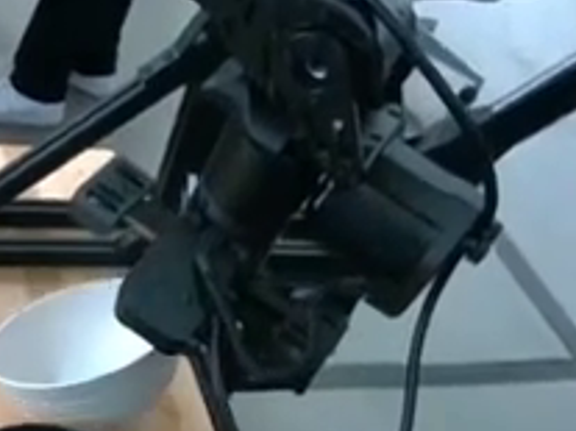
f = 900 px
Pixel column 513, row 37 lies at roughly 384.5 cm from the camera.
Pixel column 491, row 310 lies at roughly 257.5 cm from the camera.
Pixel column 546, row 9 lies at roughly 417.5 cm from the camera.
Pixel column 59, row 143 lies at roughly 75.2 cm from the camera.
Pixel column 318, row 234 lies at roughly 52.7 cm from the camera.
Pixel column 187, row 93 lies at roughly 77.5 cm from the camera.
